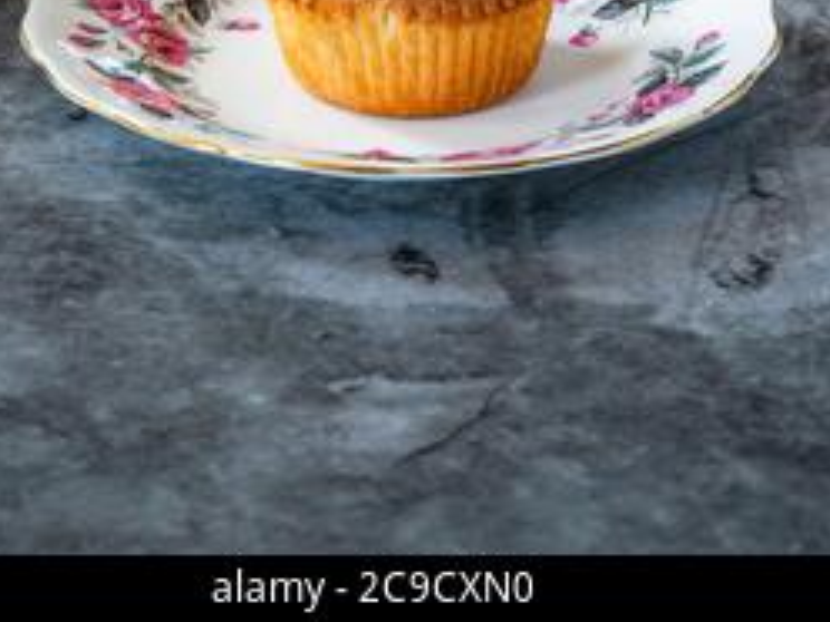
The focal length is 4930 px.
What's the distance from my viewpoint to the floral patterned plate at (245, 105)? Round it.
It's about 1.11 meters away.

